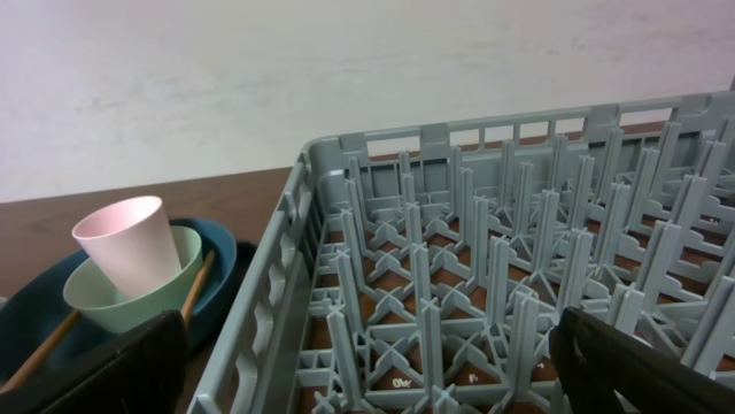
[INFO] point 644,332 distance from point 391,190 (metres): 0.273
[INFO] point 477,362 distance from point 565,391 (metres): 0.180
[INFO] point 332,375 distance from point 309,347 (metres): 0.041
[INFO] camera distance point 644,332 minus point 565,391 (metres): 0.173
[INFO] farthest of point 391,190 and point 477,362: point 391,190
[INFO] point 232,319 z-depth (metres): 0.205
